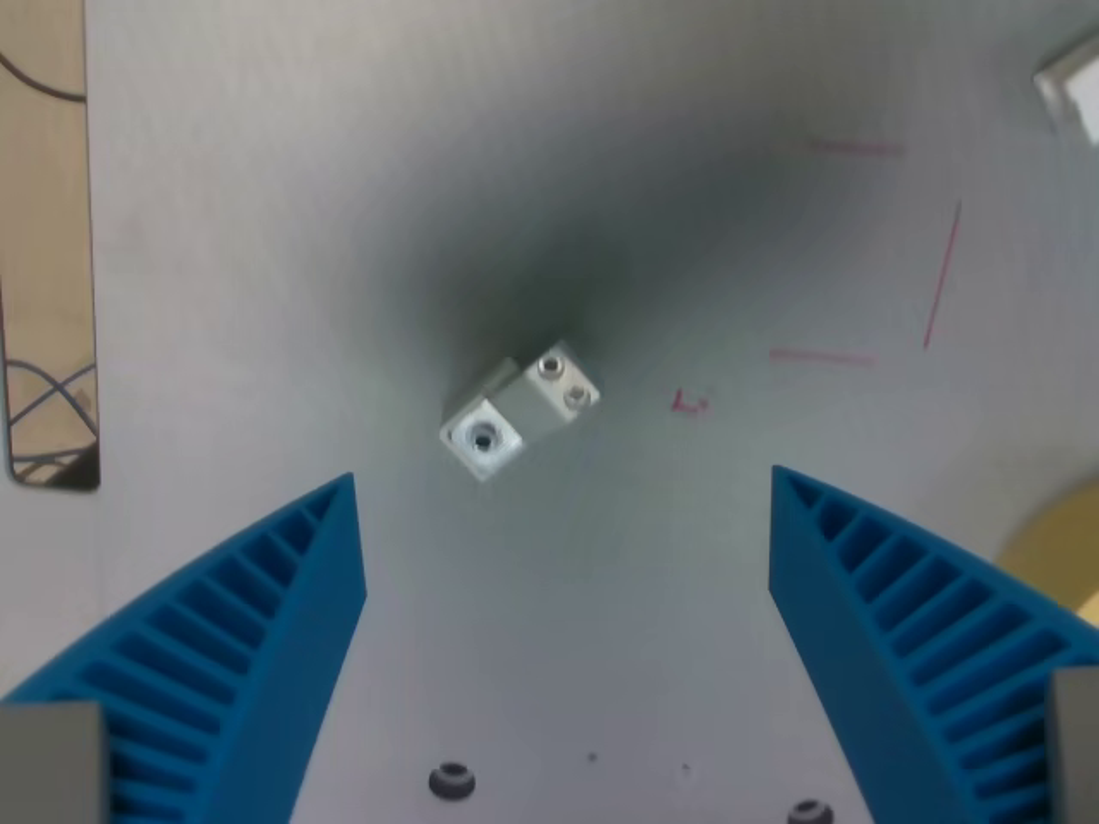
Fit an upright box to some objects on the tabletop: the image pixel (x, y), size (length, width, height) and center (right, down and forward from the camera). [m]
silver metal bracket: [514, 407], [0.051, 0.025, 0.031], [-0.010, -0.004, 0.332] m

